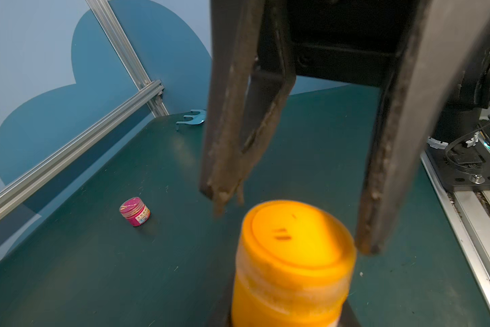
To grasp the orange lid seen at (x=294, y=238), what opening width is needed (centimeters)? 3.2 cm
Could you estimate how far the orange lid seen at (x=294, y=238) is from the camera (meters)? 0.065 m
